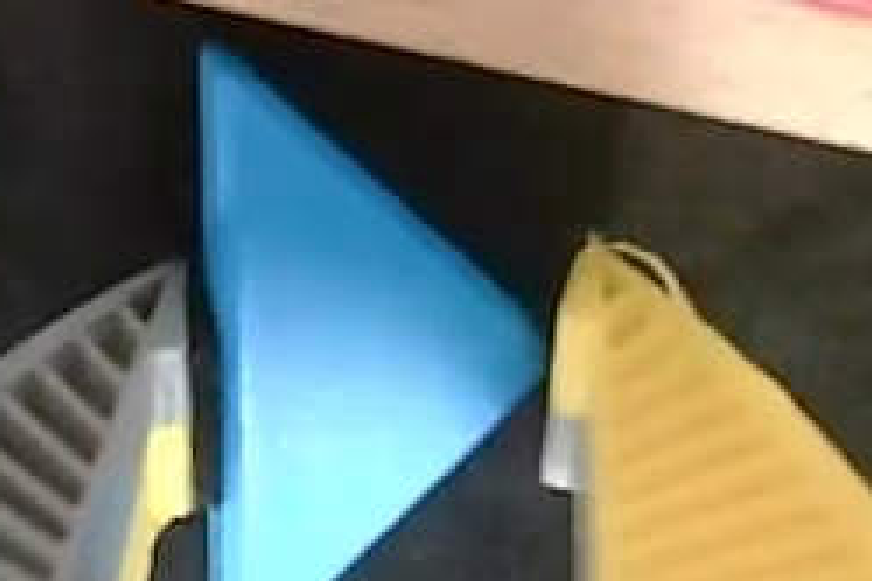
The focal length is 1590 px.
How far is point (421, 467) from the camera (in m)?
0.118
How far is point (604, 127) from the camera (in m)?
0.120
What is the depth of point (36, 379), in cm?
10.8
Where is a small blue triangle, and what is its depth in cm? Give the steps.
Pixel: (334, 358)
Endpoints: (218, 358), (540, 342)
Size in pixels = √((540 - 218)² + (358 - 342)²) = 322 px
Physical size ≈ 2.4 cm
Depth = focal length · physical size / size in pixels = 1590 · 2.4 / 322 = 11.9 cm
